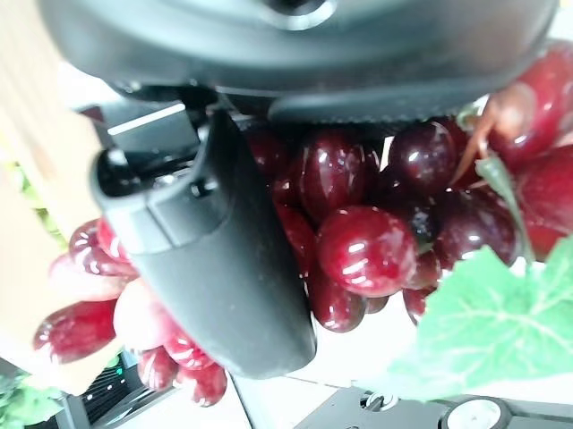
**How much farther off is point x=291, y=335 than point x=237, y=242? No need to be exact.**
2 centimeters

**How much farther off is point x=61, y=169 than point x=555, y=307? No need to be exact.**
12 centimeters

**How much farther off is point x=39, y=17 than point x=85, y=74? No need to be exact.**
10 centimeters

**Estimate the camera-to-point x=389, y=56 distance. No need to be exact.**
4 centimeters

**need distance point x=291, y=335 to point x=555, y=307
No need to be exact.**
7 centimeters

